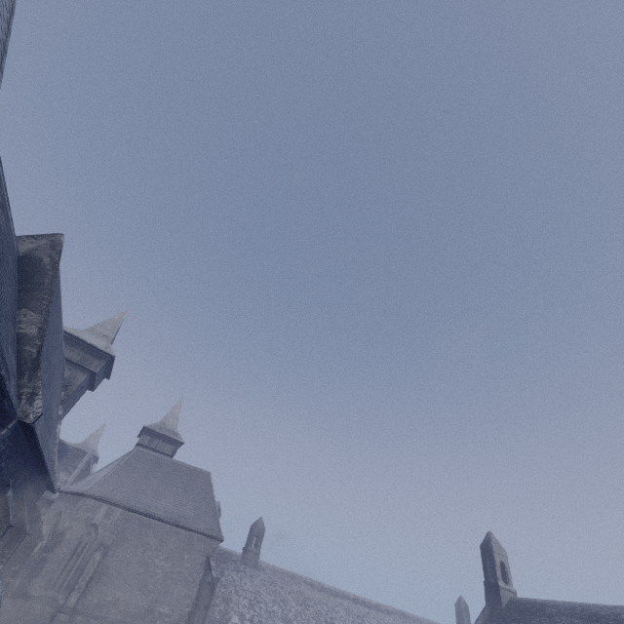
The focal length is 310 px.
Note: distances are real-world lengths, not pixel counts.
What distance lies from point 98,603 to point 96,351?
15.5 m

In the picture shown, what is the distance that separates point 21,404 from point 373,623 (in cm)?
4928

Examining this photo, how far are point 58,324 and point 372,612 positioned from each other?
165 feet

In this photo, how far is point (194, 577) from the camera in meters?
21.0

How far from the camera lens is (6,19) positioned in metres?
4.44

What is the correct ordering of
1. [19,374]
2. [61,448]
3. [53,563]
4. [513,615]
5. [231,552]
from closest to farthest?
[19,374], [53,563], [513,615], [61,448], [231,552]

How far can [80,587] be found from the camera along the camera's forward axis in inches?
716

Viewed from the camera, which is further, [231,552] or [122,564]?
[231,552]

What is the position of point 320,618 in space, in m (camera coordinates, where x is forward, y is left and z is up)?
(35.12, -0.93, -34.52)

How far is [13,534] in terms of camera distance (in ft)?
44.3

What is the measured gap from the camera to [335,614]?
1453 inches

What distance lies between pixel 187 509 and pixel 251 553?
19.4 meters

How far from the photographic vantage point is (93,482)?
23.1m

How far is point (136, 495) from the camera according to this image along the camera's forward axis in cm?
2314

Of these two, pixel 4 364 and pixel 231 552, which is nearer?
pixel 4 364

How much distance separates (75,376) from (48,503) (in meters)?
11.2

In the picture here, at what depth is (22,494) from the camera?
1423 centimetres

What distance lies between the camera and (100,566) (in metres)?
19.8

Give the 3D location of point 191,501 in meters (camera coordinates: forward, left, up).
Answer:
(24.62, 9.50, -14.97)

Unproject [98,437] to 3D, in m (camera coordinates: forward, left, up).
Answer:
(47.22, 32.24, -18.96)

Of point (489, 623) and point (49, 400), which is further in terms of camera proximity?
point (489, 623)

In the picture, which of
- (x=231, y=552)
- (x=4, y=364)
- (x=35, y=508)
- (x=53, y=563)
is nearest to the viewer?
(x=4, y=364)

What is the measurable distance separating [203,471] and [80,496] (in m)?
8.96
